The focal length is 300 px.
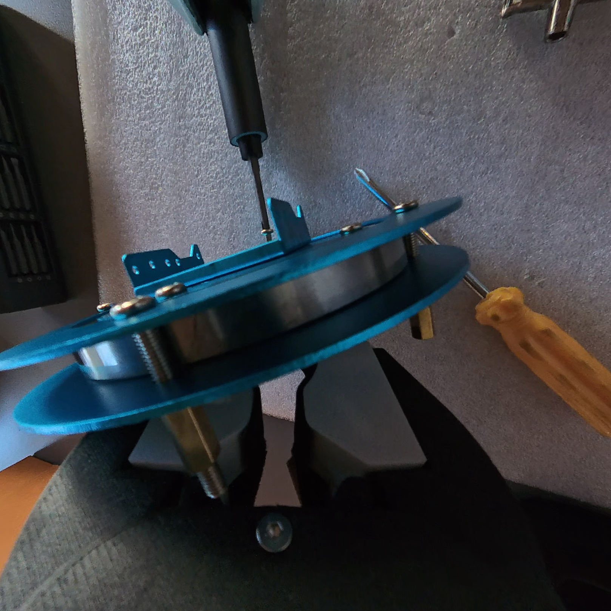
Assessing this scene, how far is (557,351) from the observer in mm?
118

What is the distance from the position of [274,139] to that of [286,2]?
0.162 feet

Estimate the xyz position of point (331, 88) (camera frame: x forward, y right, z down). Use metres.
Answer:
(0.132, 0.010, -0.089)

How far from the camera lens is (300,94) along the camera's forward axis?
0.442ft

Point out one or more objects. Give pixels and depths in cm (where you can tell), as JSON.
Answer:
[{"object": "screw", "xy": [266, 230]}, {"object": "yellow-handled screwdriver", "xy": [557, 361], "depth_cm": 11.8}, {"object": "brass standoff", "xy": [192, 439], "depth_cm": 5.3}, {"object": "blue two-disc assembly", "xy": [235, 382], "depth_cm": 4.6}]

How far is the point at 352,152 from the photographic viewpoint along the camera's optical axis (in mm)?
135

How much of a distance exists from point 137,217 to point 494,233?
0.570ft

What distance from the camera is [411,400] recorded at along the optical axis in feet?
0.260

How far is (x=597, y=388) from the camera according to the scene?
4.60 inches

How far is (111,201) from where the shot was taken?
0.166 m

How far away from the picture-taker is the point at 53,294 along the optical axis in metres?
0.181

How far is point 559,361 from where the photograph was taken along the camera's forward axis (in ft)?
0.387

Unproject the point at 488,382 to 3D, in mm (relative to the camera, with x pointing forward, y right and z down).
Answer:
(141, 81, 35)

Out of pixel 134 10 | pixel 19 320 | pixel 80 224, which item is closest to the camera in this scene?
pixel 134 10

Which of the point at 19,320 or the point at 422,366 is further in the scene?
the point at 19,320

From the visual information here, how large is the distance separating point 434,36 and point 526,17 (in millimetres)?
29

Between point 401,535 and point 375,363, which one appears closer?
point 401,535

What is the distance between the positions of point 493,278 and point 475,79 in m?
0.074
